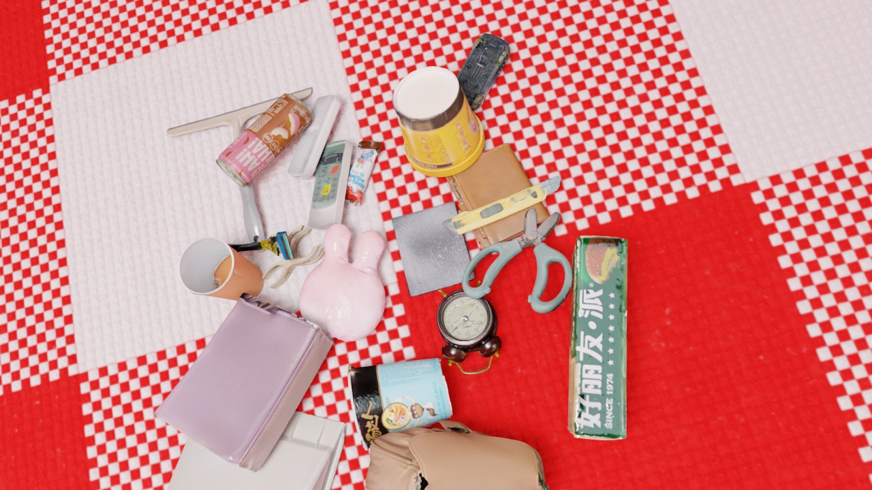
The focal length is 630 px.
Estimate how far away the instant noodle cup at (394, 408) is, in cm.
80.9
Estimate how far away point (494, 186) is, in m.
0.87
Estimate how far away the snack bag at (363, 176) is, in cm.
92.8
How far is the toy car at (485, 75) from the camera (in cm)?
93.5
